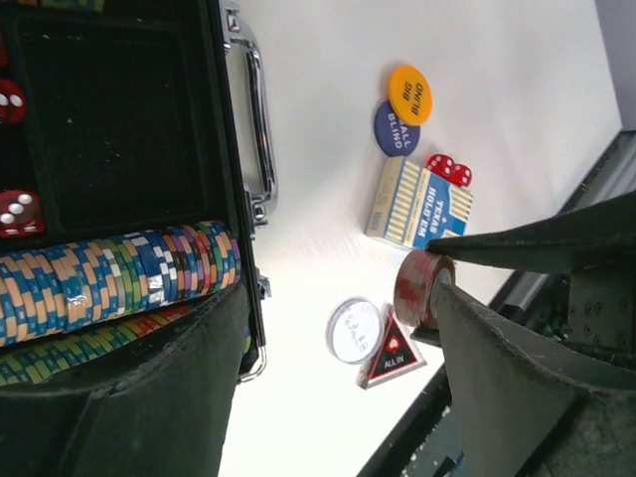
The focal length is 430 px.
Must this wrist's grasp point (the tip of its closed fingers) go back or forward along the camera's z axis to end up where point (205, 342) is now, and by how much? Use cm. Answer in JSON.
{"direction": "back", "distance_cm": 4.4}

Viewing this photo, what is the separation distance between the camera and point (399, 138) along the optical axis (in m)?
0.34

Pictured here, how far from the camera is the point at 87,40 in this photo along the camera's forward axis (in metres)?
0.22

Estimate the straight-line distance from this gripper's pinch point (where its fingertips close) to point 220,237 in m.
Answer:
0.10

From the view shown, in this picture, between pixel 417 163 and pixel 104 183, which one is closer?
pixel 104 183

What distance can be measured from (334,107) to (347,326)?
0.17 m

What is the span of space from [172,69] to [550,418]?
241mm

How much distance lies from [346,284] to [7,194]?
0.21 m

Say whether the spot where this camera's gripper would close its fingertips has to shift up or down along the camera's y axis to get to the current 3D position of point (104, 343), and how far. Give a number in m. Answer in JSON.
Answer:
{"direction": "down", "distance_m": 0.031}

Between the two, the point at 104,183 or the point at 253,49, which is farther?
the point at 253,49

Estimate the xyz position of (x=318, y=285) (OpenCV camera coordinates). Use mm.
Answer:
(1, 35, 316)

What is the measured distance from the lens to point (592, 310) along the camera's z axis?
0.625 ft

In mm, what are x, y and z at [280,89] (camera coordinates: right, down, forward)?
(-24, -99, 287)

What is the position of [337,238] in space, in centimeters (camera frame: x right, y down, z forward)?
(1.5, 0.0, 32.2)

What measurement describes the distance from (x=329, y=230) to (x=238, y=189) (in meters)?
0.10

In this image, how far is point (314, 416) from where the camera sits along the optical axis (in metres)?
0.32

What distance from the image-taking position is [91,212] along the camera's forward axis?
22.3 cm

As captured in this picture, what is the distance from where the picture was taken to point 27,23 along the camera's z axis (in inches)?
7.73

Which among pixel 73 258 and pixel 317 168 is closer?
pixel 73 258

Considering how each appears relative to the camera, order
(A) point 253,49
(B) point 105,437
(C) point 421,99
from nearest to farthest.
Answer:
(B) point 105,437 → (A) point 253,49 → (C) point 421,99

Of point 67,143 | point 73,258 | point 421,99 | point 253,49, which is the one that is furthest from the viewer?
point 421,99

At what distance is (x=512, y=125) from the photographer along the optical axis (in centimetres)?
42.9

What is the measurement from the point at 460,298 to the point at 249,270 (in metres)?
0.15

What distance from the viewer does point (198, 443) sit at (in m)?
0.10

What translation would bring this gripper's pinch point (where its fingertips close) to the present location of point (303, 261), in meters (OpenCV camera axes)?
(-0.018, -0.002, 0.159)

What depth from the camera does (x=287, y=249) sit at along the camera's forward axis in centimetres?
30.0

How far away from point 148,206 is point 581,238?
21.3 cm
